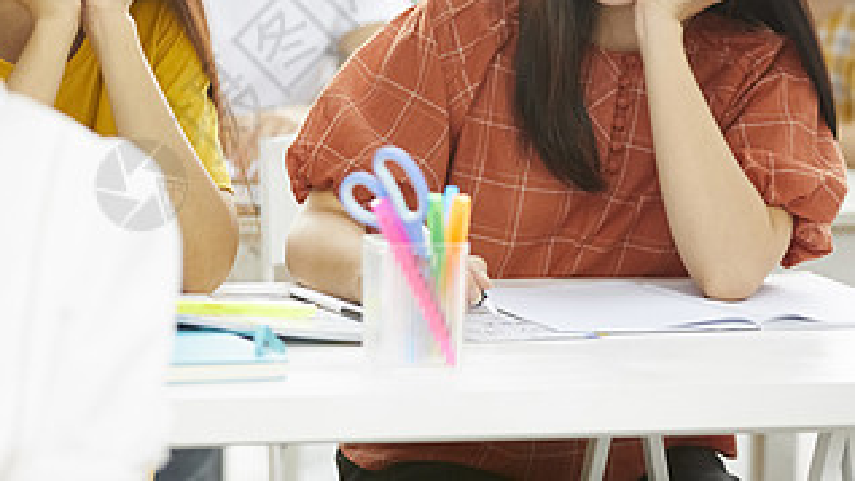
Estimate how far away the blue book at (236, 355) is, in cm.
266.7
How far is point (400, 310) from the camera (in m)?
2.701
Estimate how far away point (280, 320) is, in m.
2.821
